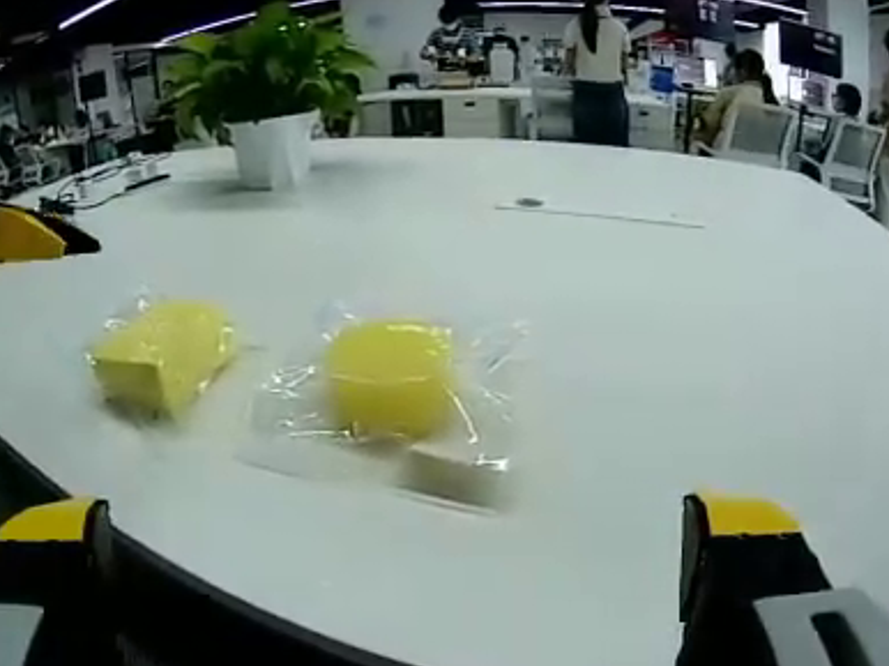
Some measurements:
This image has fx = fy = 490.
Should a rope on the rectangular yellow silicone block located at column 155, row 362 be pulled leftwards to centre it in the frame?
no
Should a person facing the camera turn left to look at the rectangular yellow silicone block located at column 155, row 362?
no
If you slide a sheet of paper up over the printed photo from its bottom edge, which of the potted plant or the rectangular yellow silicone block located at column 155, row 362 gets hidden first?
the rectangular yellow silicone block
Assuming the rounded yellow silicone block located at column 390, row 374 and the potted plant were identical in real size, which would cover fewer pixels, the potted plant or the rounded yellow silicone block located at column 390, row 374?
the potted plant
